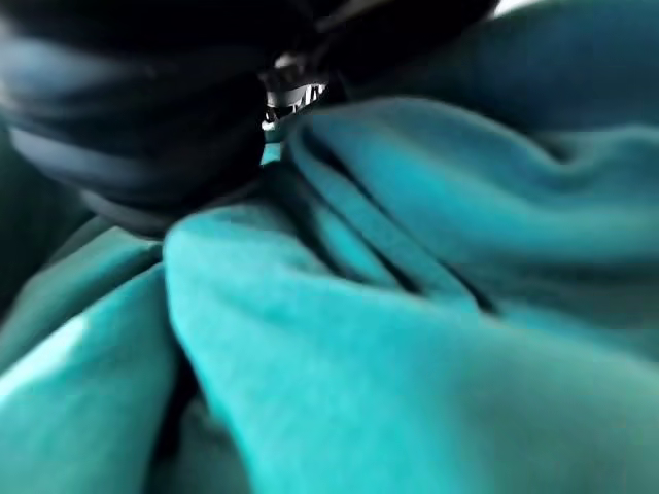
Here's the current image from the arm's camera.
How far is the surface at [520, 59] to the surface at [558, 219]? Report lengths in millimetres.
32

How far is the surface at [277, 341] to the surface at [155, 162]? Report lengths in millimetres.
40

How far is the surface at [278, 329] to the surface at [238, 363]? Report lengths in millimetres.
7

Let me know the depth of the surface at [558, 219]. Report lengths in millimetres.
54

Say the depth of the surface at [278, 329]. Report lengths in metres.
0.049

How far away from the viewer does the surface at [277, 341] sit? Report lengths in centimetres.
4.8

